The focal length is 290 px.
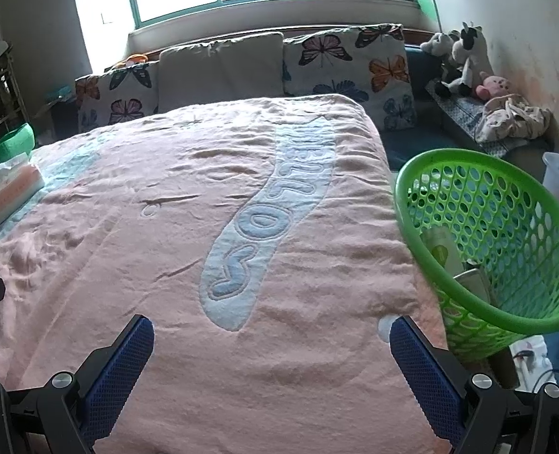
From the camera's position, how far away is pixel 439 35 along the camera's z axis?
1018mm

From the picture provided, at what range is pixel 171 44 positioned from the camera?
1710mm

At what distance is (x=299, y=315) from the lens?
208 millimetres

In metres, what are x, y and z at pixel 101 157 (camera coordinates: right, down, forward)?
(-0.355, -0.141, 0.501)

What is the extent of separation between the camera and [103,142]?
57.5 cm

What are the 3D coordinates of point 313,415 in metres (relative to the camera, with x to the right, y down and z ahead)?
(0.022, 0.114, 0.152)

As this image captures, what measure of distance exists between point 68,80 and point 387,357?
2.05m

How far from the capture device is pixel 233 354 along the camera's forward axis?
0.620 ft

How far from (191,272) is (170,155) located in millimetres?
268

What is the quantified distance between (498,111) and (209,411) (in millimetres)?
1120

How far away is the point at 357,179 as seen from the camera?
0.33 meters

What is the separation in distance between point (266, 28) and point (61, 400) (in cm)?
194.9

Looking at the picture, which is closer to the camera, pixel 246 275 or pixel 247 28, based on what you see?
pixel 246 275

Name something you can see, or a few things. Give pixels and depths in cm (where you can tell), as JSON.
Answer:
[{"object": "pink blanket", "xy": [184, 232], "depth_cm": 29.5}, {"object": "pale blue band", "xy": [269, 218]}]

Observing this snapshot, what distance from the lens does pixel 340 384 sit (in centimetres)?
16.6

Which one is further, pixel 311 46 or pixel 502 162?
pixel 311 46

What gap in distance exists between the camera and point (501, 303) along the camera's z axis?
14.31 inches

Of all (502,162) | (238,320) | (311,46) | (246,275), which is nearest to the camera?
(238,320)
